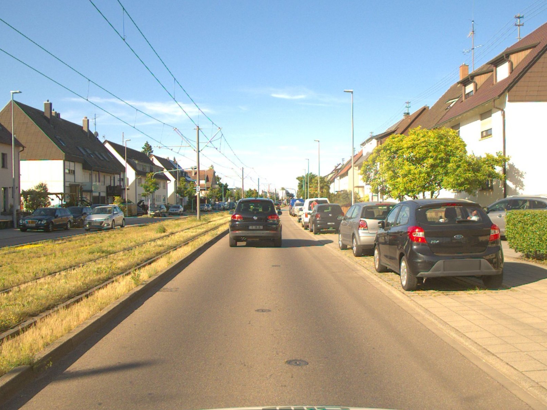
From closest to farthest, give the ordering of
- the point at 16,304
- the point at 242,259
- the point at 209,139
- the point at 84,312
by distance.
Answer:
1. the point at 84,312
2. the point at 16,304
3. the point at 242,259
4. the point at 209,139

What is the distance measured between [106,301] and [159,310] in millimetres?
813

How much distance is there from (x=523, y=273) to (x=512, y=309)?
344cm

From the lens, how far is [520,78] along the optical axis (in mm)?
27196

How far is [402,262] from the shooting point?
9.70 meters

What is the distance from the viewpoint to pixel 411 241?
941 centimetres

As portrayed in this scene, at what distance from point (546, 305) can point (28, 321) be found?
6965mm

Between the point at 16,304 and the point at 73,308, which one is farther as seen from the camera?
the point at 16,304

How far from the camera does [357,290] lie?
9.54m

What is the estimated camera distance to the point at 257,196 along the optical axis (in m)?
18.8

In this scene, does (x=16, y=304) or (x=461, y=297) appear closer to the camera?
(x=16, y=304)

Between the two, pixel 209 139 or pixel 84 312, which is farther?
pixel 209 139

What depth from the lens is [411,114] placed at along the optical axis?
204ft

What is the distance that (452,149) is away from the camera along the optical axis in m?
26.5

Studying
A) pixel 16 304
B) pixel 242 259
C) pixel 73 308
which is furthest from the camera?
pixel 242 259

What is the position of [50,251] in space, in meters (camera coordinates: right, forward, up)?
(-6.96, 17.27, -1.39)

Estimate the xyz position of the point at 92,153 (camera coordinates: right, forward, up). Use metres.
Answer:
(-24.13, 73.81, 6.59)

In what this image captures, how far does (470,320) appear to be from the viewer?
7.02 m

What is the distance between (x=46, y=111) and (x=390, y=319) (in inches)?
2645

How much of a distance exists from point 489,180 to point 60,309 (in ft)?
89.7

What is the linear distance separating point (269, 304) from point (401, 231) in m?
2.61

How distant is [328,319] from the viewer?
23.9ft

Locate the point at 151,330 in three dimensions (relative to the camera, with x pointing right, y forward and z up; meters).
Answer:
(-1.46, 6.65, -1.44)
